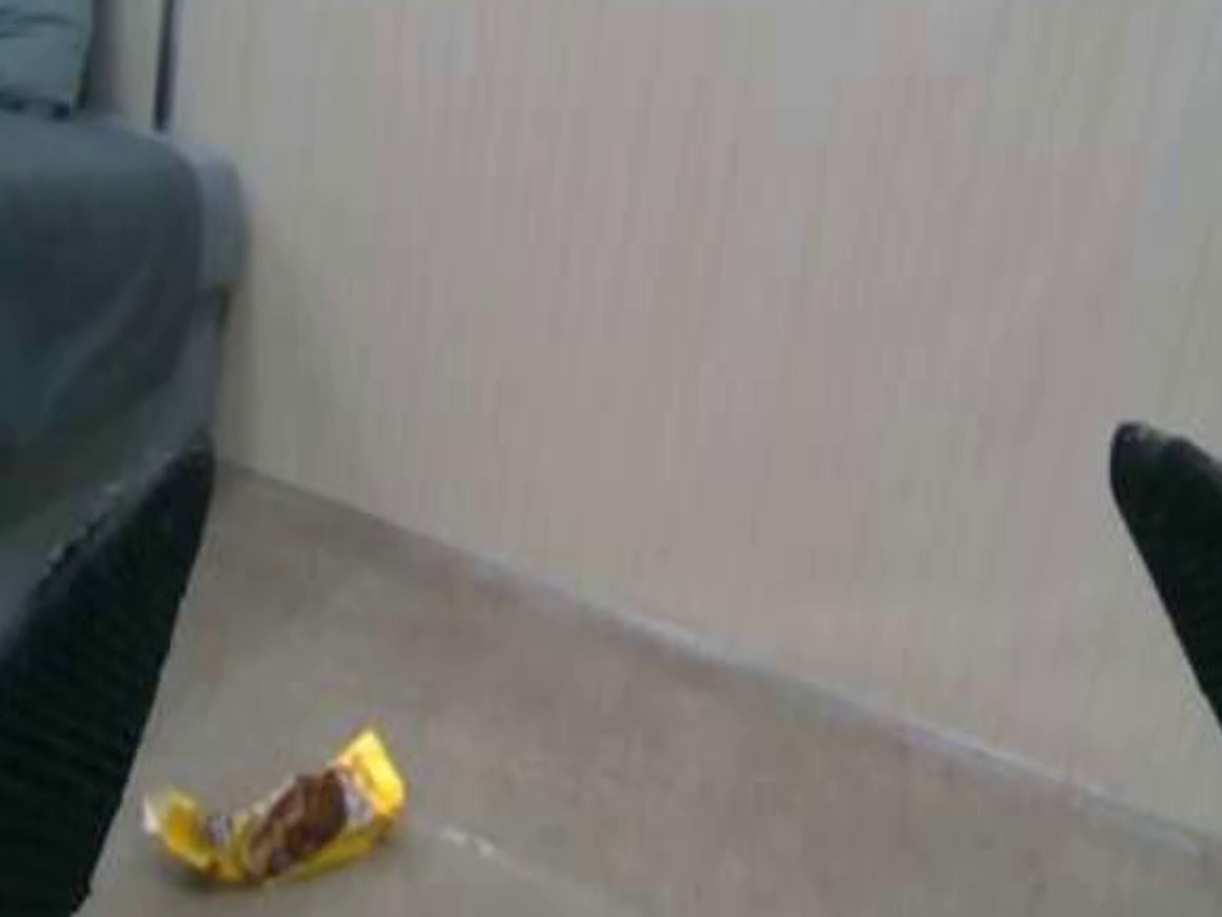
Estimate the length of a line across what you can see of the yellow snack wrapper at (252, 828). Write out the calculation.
Real size: about 16.8 cm
Opposite edges: (172, 853), (401, 784)
Size in pixels = sqrt((401 - 172)^2 + (853 - 784)^2) = 239 px
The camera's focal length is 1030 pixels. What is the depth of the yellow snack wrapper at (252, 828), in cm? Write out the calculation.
Distance = focal length * real size / size in pixels = 1030 * 16.8 / 239 = 72.4 cm
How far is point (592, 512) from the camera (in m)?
1.18
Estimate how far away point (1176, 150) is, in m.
0.94
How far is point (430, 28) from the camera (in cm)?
113.5
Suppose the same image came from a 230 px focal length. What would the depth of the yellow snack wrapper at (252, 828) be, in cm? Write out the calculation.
Distance = focal length * real size / size in pixels = 230 * 16.8 / 239 = 16.2 cm
